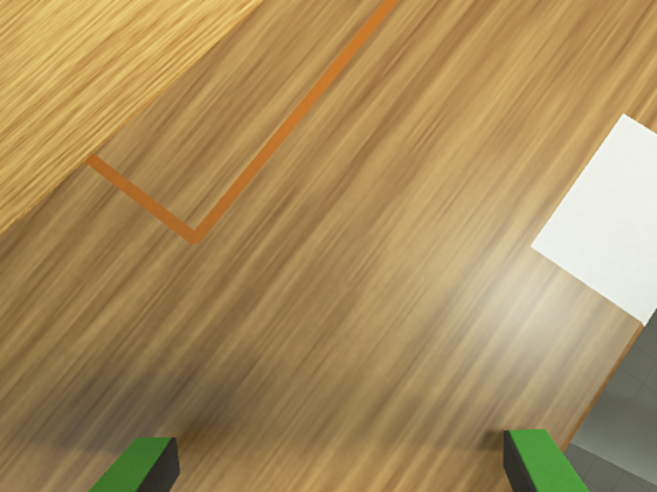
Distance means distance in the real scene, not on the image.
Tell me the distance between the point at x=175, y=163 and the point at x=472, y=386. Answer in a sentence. The direct distance between the point at x=175, y=163 and the point at x=472, y=386 works out to 10.6 cm.
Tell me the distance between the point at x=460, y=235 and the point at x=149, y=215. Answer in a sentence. The direct distance between the point at x=460, y=235 and the point at x=149, y=215 works out to 9.0 cm.
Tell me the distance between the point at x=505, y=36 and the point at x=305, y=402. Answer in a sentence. The direct distance between the point at x=505, y=36 and the point at x=305, y=402 works out to 12.3 cm.
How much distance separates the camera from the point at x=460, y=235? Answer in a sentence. The point at x=460, y=235 lies at roughly 14.0 cm from the camera.
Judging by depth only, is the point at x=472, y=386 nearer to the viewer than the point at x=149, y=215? Yes
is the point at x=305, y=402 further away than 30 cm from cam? No
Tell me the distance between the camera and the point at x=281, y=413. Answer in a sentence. The z-distance from the camera to the point at x=281, y=413 is 13.6 cm.
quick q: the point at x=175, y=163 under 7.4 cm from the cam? No
